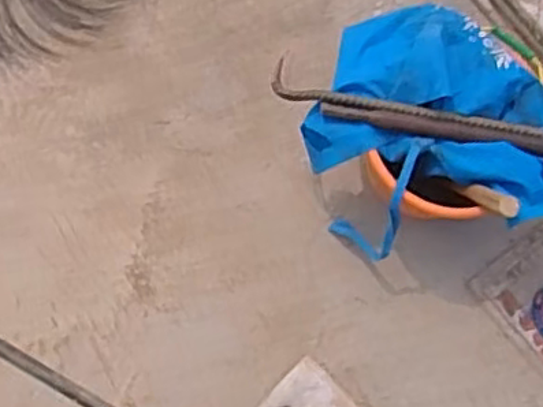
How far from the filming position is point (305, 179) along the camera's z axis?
4.918 ft

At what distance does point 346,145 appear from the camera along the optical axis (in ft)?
4.324

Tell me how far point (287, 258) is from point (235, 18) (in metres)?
0.526

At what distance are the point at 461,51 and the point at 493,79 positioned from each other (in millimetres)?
69

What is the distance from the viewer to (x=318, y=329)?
4.741 ft

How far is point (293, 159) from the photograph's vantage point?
1511 mm

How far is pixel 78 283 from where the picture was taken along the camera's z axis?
1430mm

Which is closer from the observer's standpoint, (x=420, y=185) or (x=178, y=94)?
(x=420, y=185)

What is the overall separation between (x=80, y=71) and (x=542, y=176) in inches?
35.27

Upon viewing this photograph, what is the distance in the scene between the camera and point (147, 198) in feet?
4.886

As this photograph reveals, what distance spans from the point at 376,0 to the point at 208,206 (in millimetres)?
580

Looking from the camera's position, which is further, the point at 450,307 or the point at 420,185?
the point at 450,307

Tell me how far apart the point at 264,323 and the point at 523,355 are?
484mm

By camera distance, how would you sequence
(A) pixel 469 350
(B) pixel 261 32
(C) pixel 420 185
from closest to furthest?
1. (C) pixel 420 185
2. (A) pixel 469 350
3. (B) pixel 261 32

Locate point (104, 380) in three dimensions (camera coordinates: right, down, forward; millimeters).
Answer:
(-303, 321, 1393)

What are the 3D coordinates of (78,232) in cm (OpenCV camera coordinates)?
(-36.4, 5.6, 146.2)

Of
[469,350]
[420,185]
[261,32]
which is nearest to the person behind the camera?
[420,185]

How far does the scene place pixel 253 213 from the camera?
148.2 cm

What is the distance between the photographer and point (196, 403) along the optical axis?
4.580 ft

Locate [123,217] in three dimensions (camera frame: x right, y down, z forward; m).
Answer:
(-0.281, 0.028, 1.476)

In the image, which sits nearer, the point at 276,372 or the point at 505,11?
the point at 276,372

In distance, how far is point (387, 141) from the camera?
1301 millimetres

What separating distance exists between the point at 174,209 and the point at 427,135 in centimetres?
49.6
